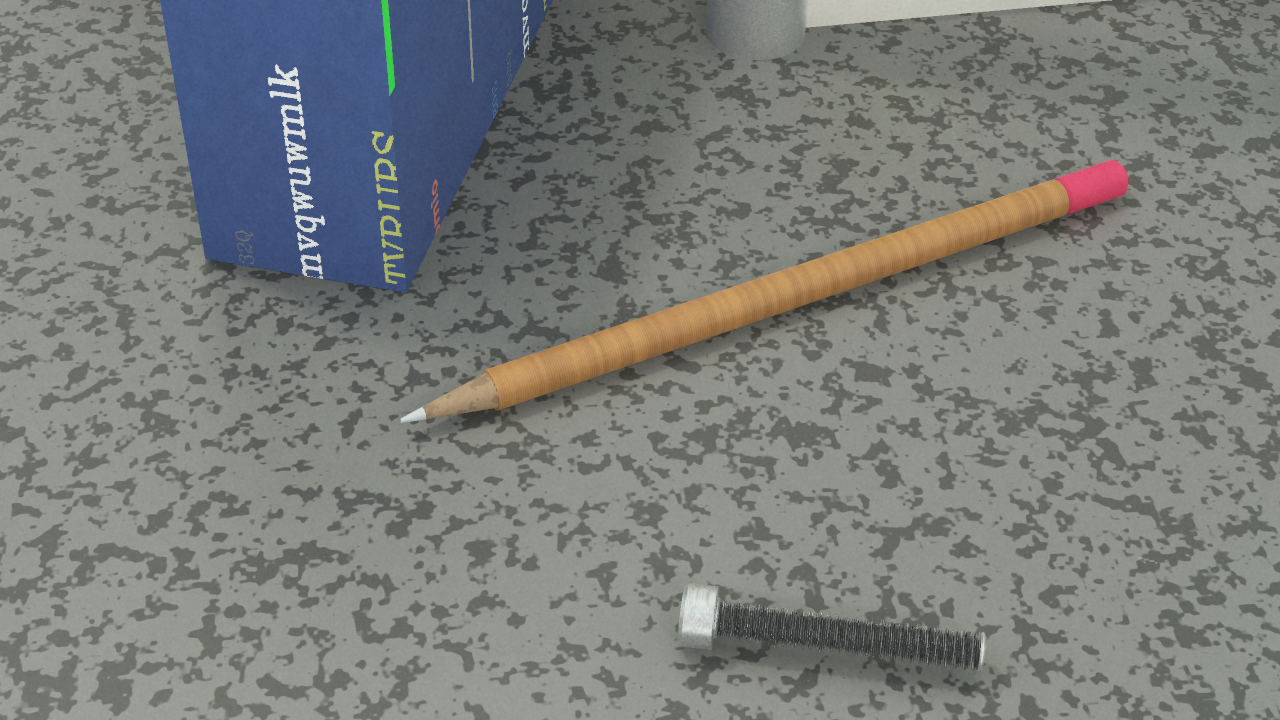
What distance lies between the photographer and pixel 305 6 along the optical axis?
1.009 feet

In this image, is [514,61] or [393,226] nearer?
[393,226]

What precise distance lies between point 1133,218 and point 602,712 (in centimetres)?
15.1

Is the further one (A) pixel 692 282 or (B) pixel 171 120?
(B) pixel 171 120

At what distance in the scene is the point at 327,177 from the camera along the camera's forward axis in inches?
13.00

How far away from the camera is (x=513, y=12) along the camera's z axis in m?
0.38

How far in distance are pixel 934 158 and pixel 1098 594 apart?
111 mm

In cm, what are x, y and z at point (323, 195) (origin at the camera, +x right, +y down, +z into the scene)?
(-5.4, -2.8, 33.3)

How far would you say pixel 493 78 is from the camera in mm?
378

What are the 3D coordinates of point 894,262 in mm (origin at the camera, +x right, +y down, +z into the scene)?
(45, -17, 346)

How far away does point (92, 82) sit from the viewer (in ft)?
1.28

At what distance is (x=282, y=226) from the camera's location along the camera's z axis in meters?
0.34

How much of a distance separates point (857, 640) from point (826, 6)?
0.561 feet

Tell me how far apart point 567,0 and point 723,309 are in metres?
0.11

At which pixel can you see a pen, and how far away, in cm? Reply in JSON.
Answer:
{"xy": [776, 293], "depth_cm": 33.7}

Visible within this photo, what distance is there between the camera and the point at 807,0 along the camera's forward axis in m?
0.40

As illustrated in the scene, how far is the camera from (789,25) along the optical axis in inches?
15.66

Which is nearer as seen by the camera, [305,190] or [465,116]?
[305,190]
